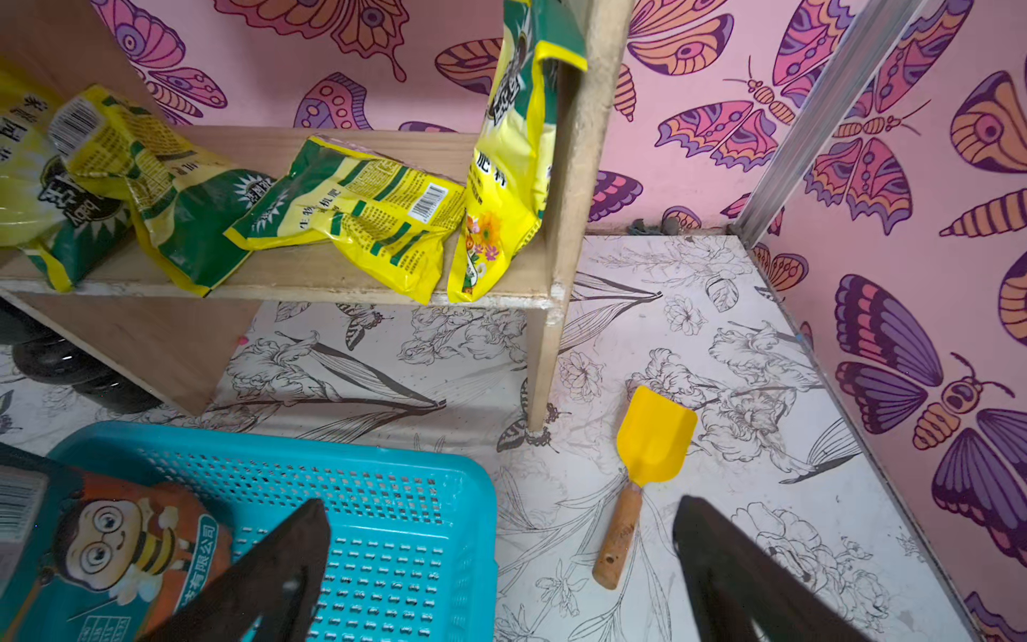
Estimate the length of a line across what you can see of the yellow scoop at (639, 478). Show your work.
Real size ≈ 18.8 cm
Endpoints: (603, 585), (667, 399)
Size in the image = √((667 - 603)² + (585 - 399)²) = 197 px
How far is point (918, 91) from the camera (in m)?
0.386
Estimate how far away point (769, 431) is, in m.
0.405
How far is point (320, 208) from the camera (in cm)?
23.6
